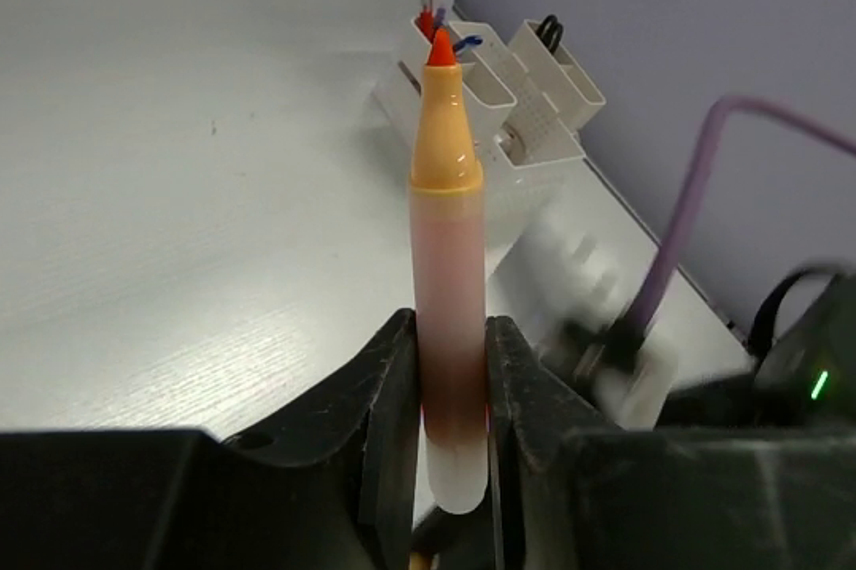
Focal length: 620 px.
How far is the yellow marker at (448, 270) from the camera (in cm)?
11.5
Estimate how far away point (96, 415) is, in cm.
37.2
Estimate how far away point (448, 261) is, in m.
0.116
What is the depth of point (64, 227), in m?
0.426
